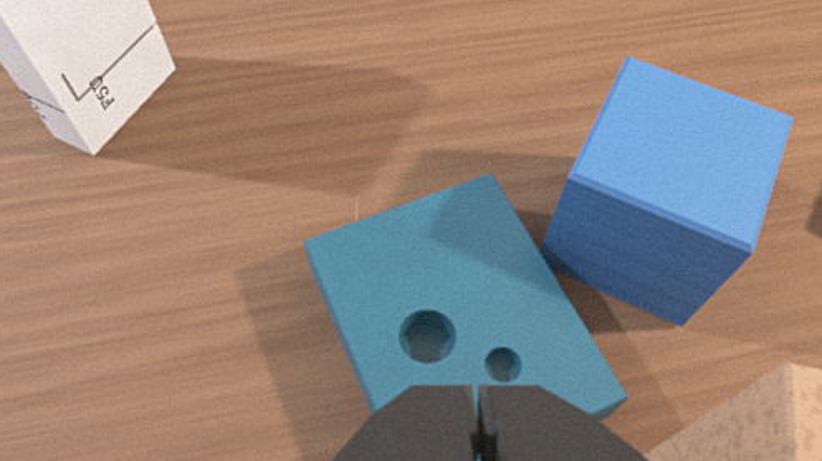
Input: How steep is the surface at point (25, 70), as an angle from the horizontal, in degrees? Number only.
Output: 90
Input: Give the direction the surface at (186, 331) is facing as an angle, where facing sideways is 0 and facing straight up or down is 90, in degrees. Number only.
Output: 90
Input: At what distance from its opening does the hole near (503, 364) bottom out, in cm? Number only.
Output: 0.6
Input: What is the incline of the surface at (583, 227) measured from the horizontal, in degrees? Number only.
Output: 90
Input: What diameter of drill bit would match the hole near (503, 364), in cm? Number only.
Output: 1.0
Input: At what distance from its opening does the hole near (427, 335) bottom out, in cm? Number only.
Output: 1.0
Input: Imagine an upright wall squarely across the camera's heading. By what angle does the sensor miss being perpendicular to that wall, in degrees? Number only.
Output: 31
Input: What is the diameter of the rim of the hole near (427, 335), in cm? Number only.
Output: 1.5
